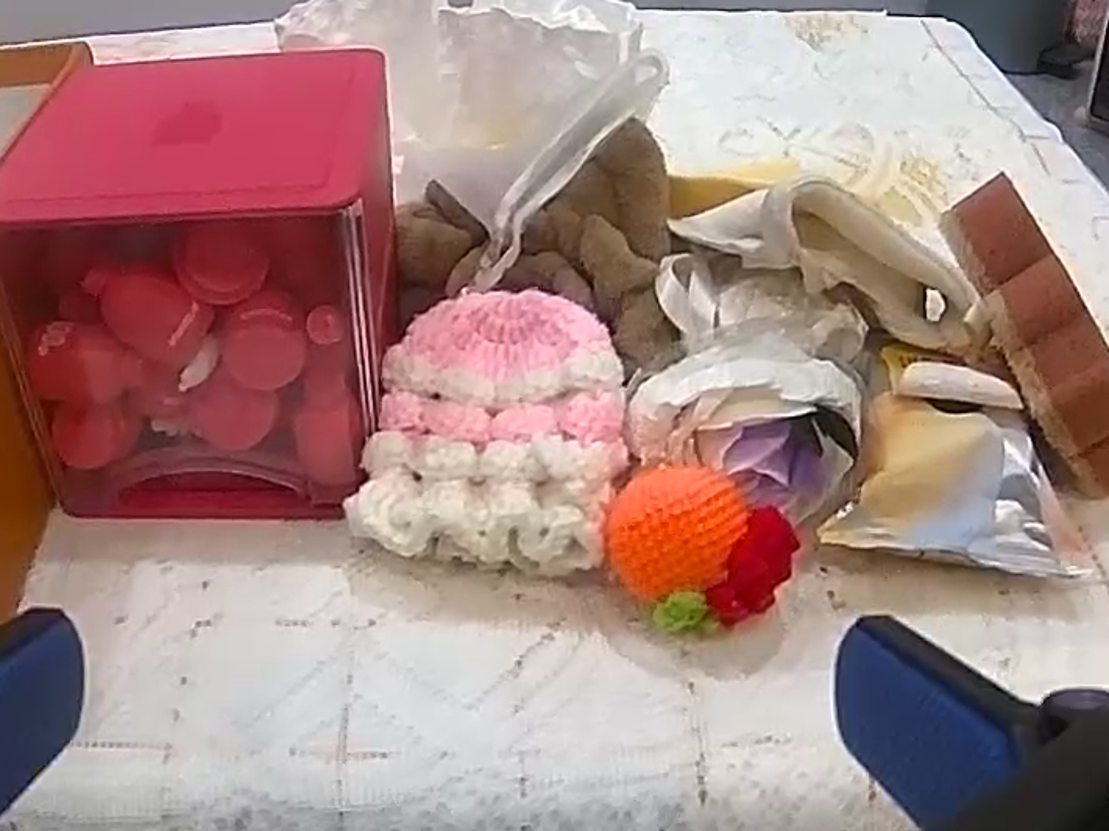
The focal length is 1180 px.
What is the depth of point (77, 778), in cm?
28.8
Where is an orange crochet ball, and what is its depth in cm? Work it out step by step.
Position in the image: (668, 529)
Opposite edges: (639, 596), (700, 468)
Span in the image = sqrt((700 - 639)^2 + (596 - 468)^2) = 142 px
True span ≈ 4.0 cm
Distance from the camera = focal length * true span / span in the image = 1180 * 4.0 / 142 = 33.2 cm
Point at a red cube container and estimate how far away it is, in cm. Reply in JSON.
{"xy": [183, 233], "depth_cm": 31.4}
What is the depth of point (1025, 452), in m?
0.325
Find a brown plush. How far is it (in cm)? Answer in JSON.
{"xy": [590, 247], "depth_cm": 37.3}
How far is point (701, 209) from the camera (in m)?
0.411
